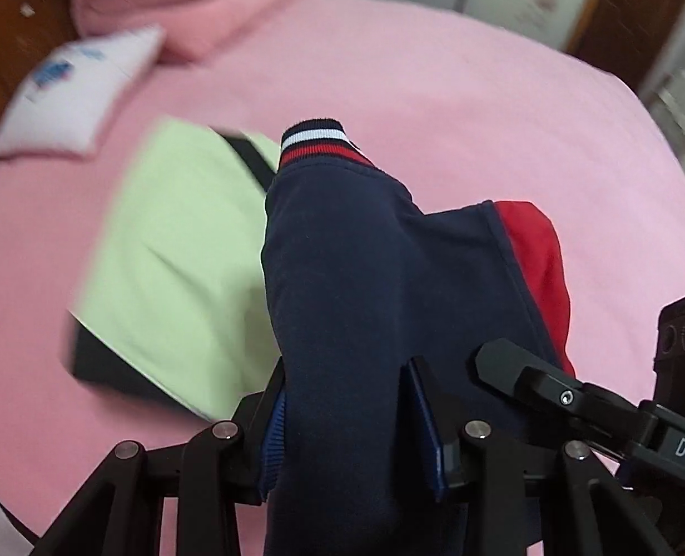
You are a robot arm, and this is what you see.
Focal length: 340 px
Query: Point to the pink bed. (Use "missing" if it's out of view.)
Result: <473, 105>
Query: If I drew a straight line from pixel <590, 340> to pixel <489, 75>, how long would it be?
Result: 66.4 cm
